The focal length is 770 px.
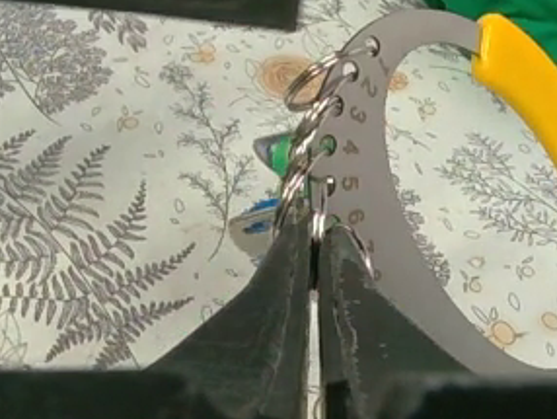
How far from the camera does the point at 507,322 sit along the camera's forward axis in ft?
1.066

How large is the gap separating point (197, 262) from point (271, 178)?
0.194 feet

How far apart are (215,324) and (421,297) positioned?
2.86 inches

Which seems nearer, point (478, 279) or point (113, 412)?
point (113, 412)

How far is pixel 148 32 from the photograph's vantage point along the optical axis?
42.8 centimetres

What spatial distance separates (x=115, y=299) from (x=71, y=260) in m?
0.028

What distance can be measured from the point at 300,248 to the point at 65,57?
0.312 m

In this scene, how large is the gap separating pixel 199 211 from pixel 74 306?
70 mm

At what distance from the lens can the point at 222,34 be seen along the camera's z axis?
1.423ft

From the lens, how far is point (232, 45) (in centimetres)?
42.6

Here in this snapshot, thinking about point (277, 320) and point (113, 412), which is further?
point (277, 320)

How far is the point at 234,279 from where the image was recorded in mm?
326

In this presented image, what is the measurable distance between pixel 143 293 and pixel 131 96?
11.9cm

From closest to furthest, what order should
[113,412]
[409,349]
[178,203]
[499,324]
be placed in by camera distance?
[113,412] → [409,349] → [499,324] → [178,203]

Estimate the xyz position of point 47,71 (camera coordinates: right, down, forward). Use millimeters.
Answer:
(-120, -72, 399)

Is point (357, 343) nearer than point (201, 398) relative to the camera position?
No

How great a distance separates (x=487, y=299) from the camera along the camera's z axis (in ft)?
1.088

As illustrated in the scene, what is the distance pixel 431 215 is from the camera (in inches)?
14.16

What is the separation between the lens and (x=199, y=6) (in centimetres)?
13.4

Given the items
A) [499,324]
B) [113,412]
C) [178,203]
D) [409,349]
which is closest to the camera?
[113,412]

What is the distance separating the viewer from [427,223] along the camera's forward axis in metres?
0.357

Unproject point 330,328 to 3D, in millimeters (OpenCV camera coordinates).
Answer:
(7, 15, 98)

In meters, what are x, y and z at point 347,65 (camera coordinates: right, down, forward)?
(0.014, -0.030, 0.156)
